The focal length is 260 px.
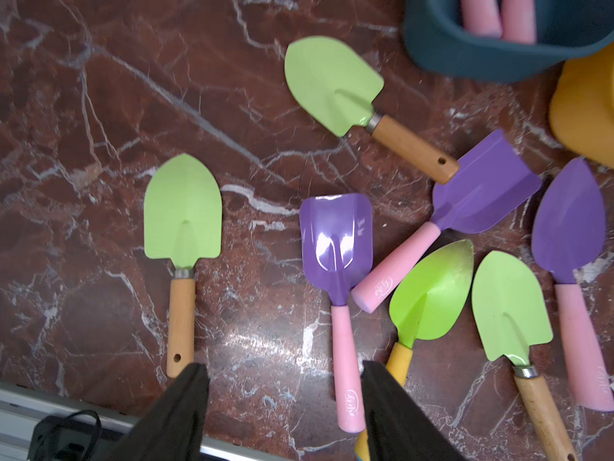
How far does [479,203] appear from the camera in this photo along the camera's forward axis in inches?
10.69

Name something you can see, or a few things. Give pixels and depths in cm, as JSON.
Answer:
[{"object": "green shovel", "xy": [183, 215], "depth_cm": 24.6}, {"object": "purple shovel", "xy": [337, 239], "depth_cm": 24.7}]

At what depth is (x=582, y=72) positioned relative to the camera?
0.256 m

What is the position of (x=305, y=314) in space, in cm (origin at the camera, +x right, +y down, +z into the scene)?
(-0.2, 7.9, 26.3)

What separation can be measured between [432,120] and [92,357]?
412 mm

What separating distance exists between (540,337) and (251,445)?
0.307m

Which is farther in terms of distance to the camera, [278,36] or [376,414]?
[278,36]

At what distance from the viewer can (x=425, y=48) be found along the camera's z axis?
0.796 ft

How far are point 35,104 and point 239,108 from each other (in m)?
0.207

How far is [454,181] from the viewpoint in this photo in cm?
26.8

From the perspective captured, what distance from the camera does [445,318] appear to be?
273 mm

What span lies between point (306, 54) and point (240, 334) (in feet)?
0.888

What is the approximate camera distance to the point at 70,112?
23.8cm

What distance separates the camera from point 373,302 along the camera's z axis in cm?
23.8

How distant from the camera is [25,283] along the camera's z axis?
0.769 feet

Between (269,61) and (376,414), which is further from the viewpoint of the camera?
(269,61)

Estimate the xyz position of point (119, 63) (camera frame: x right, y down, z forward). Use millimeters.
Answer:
(-189, -158, 242)

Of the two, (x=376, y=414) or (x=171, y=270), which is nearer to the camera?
(x=376, y=414)
